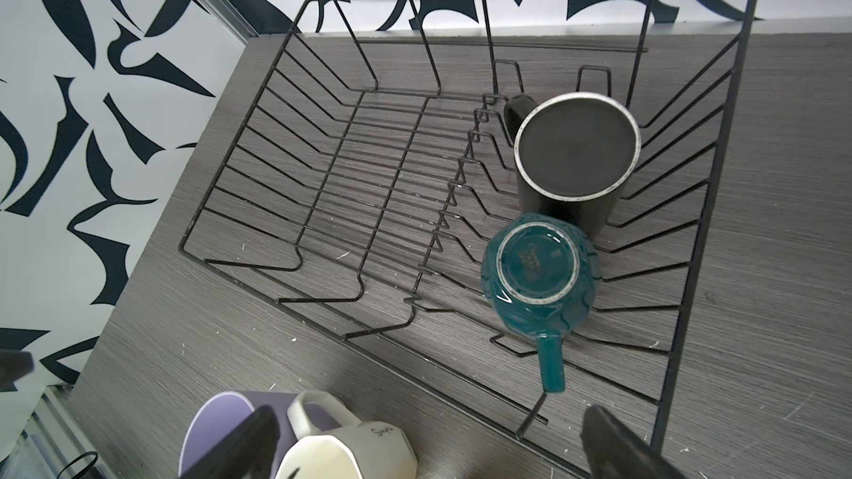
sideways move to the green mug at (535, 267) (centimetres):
6 to the right
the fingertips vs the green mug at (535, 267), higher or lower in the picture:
lower
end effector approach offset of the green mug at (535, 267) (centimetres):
10
